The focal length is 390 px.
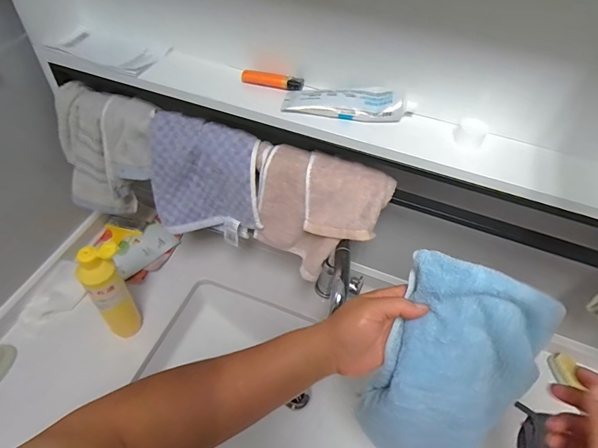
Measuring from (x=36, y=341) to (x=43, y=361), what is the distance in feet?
0.136

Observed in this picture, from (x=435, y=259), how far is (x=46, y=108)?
2.251 ft

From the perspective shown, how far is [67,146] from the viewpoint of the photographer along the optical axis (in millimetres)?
635

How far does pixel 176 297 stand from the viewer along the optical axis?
0.773 metres

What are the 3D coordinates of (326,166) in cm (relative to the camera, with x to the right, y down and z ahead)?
(3.6, -7.6, 51.8)

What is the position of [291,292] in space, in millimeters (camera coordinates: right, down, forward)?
(-17, 149, 843)

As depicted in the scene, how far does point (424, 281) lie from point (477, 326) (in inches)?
2.36

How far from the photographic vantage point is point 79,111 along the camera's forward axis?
1.971 ft

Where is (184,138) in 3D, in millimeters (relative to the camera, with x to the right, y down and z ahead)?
(-169, -125, 561)

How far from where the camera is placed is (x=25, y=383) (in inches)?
24.97

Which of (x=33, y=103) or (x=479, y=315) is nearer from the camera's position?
(x=479, y=315)

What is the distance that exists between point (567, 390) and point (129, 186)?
65.1 cm

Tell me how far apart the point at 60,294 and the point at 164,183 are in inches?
13.42

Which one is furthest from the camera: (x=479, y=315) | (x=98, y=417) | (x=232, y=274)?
(x=232, y=274)

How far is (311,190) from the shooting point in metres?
0.523

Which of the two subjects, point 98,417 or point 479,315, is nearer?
point 98,417

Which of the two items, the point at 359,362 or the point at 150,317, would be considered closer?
the point at 359,362

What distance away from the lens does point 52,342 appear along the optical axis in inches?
26.61

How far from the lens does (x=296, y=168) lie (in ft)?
1.730

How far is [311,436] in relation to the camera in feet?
2.875

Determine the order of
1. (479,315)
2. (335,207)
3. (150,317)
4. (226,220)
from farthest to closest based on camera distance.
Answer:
(150,317)
(226,220)
(335,207)
(479,315)

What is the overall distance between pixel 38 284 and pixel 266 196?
19.82 inches

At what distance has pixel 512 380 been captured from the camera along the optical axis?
374mm
